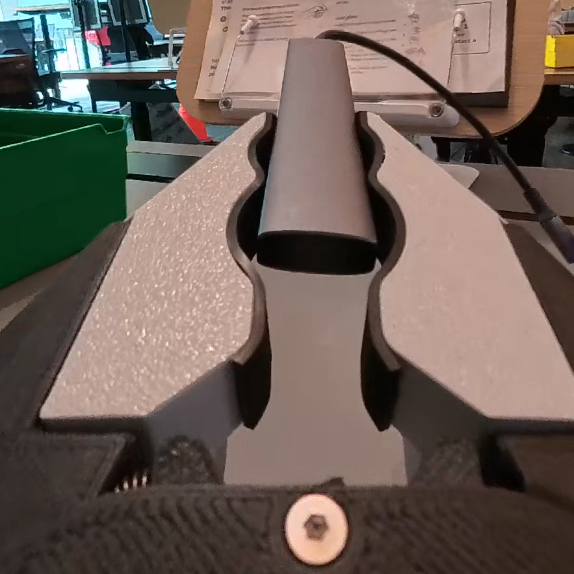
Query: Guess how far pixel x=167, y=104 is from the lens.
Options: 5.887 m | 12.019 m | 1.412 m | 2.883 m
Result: 2.883 m
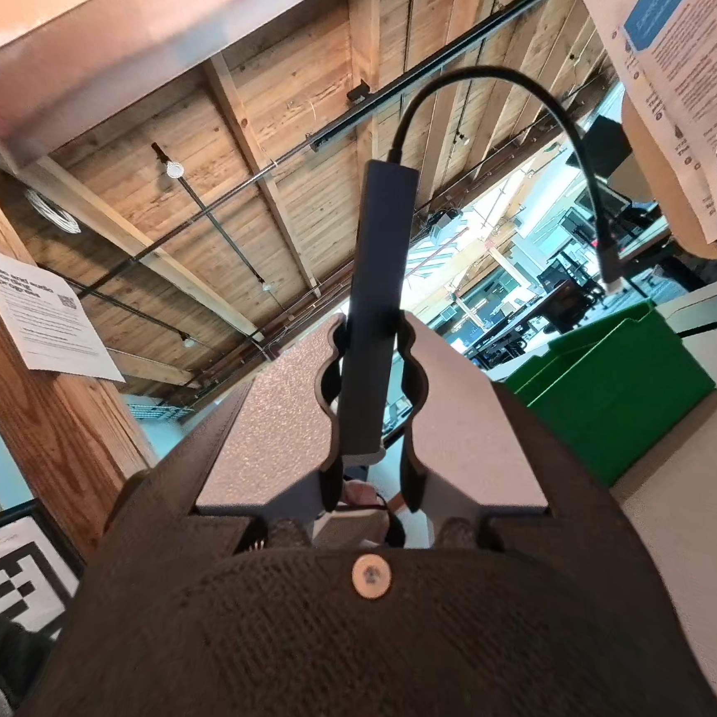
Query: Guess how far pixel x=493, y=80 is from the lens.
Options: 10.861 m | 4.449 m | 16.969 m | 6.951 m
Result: 4.449 m
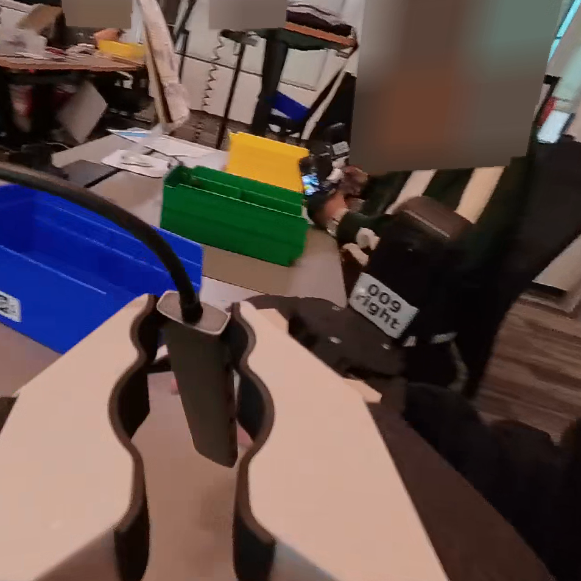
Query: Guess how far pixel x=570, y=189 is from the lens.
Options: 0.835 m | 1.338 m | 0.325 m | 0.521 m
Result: 1.338 m
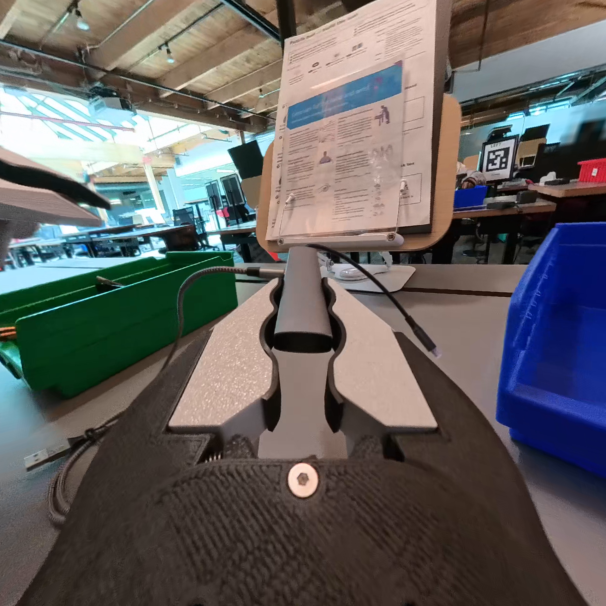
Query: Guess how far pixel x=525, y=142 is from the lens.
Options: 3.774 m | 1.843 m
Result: 3.774 m
